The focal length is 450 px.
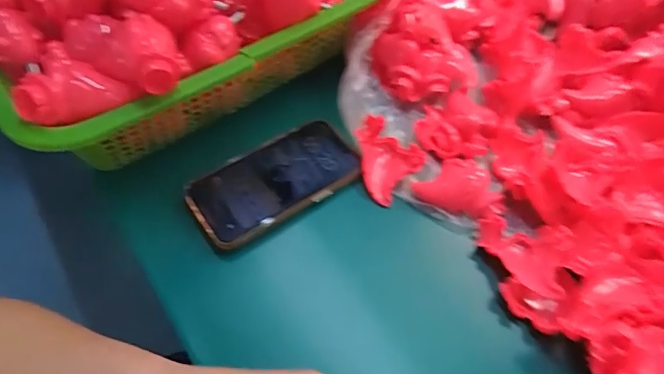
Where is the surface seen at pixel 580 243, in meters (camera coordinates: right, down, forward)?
(0.186, 0.042, 0.340)

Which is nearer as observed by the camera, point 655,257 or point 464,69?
point 655,257

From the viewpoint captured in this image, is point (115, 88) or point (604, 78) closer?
point (115, 88)

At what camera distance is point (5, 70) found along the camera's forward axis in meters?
0.36

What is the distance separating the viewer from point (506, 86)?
0.43 m

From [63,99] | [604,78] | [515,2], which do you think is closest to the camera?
[63,99]

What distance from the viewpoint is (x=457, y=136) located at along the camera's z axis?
16.38 inches

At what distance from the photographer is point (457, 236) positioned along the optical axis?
384 millimetres

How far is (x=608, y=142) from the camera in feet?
1.28

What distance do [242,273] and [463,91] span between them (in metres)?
0.27

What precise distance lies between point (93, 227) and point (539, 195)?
4.539 ft

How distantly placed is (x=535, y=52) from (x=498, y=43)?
43mm

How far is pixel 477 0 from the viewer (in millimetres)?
482

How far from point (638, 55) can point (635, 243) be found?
196 millimetres

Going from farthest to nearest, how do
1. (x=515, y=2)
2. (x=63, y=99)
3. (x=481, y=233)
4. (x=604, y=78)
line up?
(x=515, y=2) > (x=604, y=78) > (x=481, y=233) > (x=63, y=99)

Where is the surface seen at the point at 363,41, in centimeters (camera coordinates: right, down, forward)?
(2.9, -13.5, 42.2)

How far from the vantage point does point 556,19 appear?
1.649 feet

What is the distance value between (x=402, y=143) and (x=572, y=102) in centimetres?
16.8

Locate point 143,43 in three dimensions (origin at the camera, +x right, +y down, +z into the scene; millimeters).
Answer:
(-135, -103, 325)

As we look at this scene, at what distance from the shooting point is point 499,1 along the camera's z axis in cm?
51.6

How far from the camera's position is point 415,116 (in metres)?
0.44
